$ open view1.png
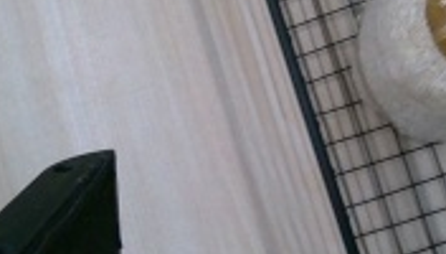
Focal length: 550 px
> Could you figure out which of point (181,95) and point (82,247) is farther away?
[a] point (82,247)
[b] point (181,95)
[b] point (181,95)
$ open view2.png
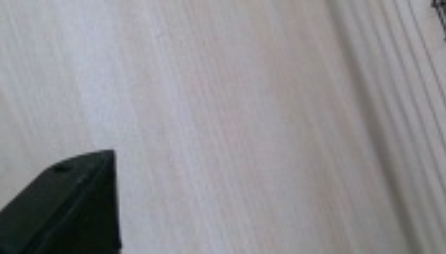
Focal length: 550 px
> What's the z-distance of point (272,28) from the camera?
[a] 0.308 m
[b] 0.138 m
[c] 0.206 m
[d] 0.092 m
[c] 0.206 m
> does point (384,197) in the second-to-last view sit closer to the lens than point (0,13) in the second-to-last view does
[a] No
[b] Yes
[b] Yes
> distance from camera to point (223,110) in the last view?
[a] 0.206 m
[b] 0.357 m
[a] 0.206 m
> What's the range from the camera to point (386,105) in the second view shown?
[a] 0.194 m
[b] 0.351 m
[a] 0.194 m
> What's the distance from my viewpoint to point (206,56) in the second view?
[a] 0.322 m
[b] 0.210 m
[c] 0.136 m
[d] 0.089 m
[b] 0.210 m
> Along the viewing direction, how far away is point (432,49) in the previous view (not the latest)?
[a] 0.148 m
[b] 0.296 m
[a] 0.148 m
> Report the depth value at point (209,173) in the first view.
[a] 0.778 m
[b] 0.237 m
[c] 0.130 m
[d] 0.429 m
[b] 0.237 m
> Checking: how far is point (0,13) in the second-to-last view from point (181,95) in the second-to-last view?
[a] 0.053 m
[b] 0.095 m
[b] 0.095 m
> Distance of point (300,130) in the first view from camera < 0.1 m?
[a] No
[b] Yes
[a] No
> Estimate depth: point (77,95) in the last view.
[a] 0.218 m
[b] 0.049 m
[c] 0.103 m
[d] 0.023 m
[a] 0.218 m
